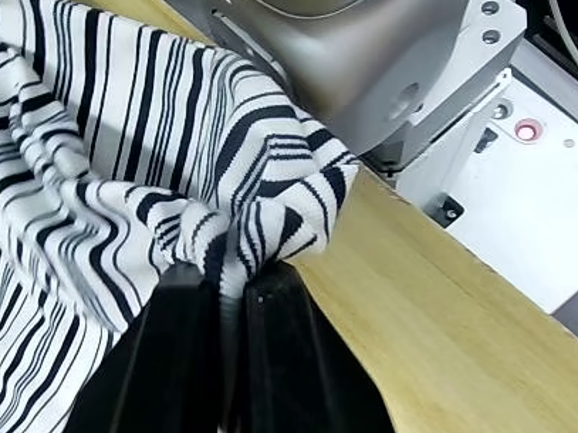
**Find the depth of the surface at (x=276, y=338). Round it. Write numbers in words.**
six centimetres

**In the actual world, the surface at (x=328, y=213) is how far from the surface at (x=378, y=196)? Round it. Write numbers in words.**
nine centimetres

**I want to know how far the surface at (x=328, y=344) is from the camera. Round it. Write numbers in words.**
six centimetres

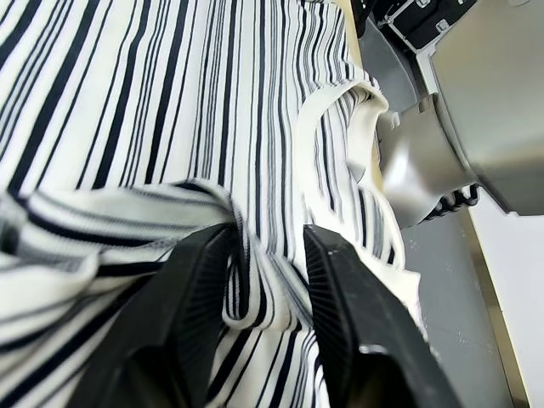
**Find the depth of the surface at (x=253, y=257). Round it. Write numbers in words.**
ten centimetres

**In the actual world, the surface at (x=241, y=267) is how far from the surface at (x=41, y=291)? Round it. Write numbers in words.**
five centimetres

**I want to know how far the surface at (x=316, y=246) is from the camera. Round it. Write numbers in words.**
eight centimetres

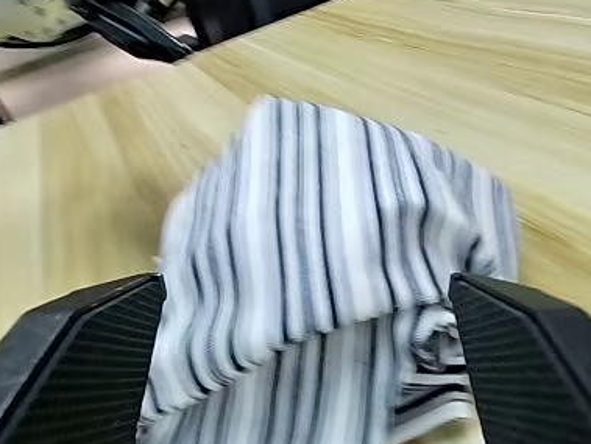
**Find the depth of the surface at (x=139, y=178). Round it. Write numbers in words.**
forty-six centimetres

**In the actual world, the surface at (x=342, y=27) is how far from the surface at (x=521, y=198)? Round it. Write numbers in words.**
fifty centimetres

**I want to know how far the surface at (x=342, y=27) is from the camera. Round it. Write numbers in words.**
sixty-nine centimetres

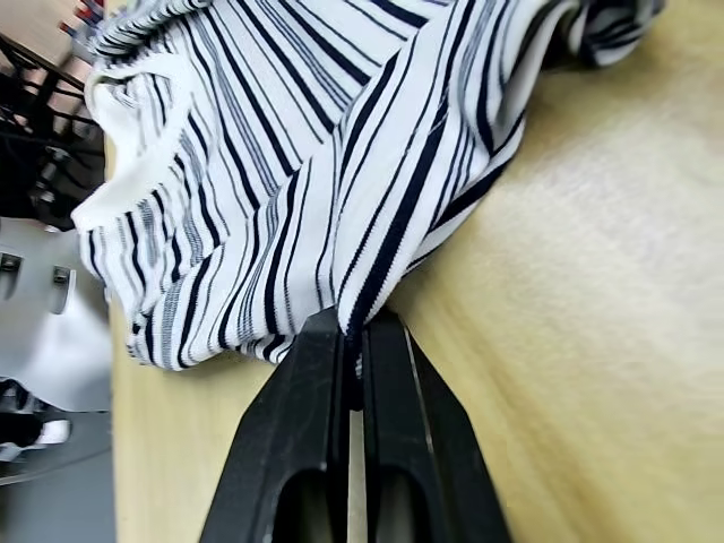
**Find the depth of the surface at (x=506, y=158). Round it. Write numbers in words.**
eight centimetres

**In the actual world, the surface at (x=673, y=240) is how far from the surface at (x=342, y=198)? Round it. Write numbers in words.**
seven centimetres

**I want to know how far the surface at (x=448, y=236) is from the camera. Round it. Write numbers in words.**
nine centimetres

